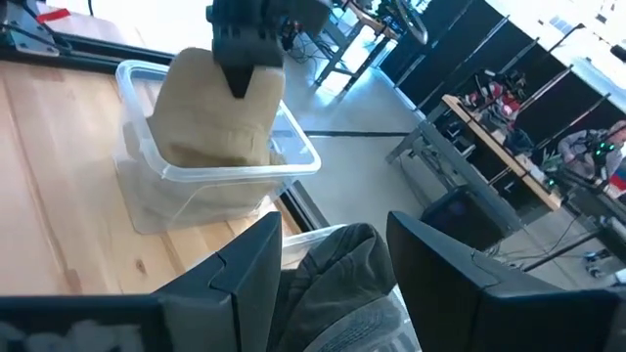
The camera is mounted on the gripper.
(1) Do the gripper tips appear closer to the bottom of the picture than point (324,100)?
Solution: yes
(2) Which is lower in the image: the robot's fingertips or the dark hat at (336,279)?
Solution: the dark hat at (336,279)
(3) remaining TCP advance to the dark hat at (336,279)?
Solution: about 16.5 centimeters
